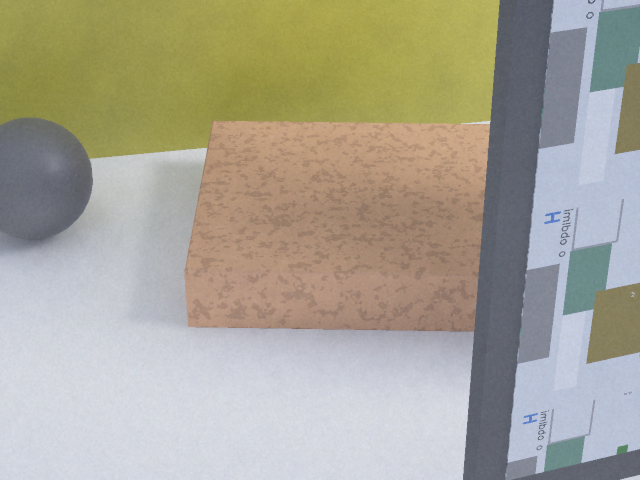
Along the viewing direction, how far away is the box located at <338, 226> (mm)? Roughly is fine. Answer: 612
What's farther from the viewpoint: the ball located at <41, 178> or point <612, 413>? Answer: ball located at <41, 178>
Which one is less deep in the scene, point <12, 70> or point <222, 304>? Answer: point <222, 304>
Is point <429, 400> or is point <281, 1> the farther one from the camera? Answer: point <281, 1>
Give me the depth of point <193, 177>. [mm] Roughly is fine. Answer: 705
